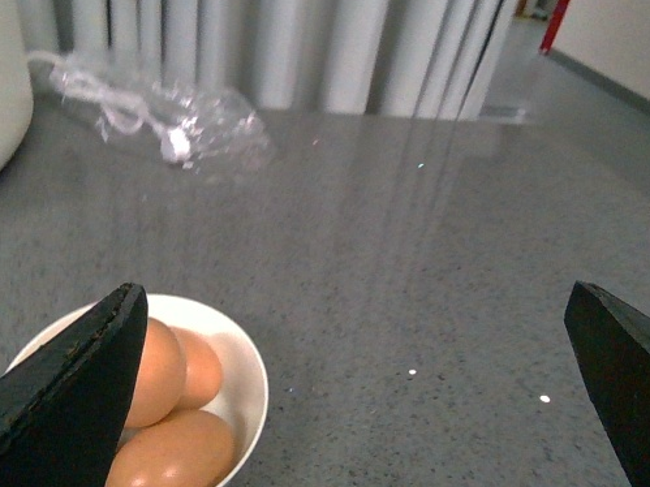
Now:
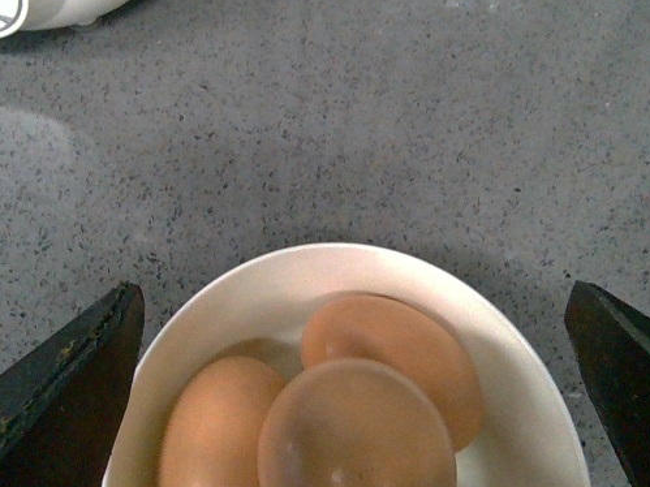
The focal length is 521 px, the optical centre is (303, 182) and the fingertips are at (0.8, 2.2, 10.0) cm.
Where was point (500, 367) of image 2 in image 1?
[230, 352]
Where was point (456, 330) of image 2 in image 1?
[204, 333]
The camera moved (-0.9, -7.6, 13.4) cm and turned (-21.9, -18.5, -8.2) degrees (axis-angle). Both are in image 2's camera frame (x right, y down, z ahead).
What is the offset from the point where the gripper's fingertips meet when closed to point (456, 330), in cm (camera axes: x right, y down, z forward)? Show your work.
Match in image 1: (204, 333)
Lens distortion: small
Corrected for the turn = (204, 333) rotated by (21.9, 18.5, 8.2) degrees = (370, 125)
Parallax in y = 125 - 330 = -205 px
Pixels from centre = 125 - 182 = -57 px
Depth = (focal length * move down - pixels from centre * move ahead) / parallax = (521 * (-7.6) - (-57) * 13.4) / (-205) = (-3959.6 - (-763.8)) / (-205) = -3195.8 / (-205) = 15.6 cm
Right of the camera = (x - centre x) * depth / focal length = (456 - 303) * 15.6 / 521 = 4.6 cm
Down from the camera = (y - centre y) * depth / focal length = (330 - 182) * 15.6 / 521 = 4.4 cm
Offset = (right, down, depth) - fingertips = (4.6, 4.4, 15.6) - (0.8, 2.2, 10.0) = (3.8, 2.2, 5.6) cm
Would the fingertips close on that exact spot? no
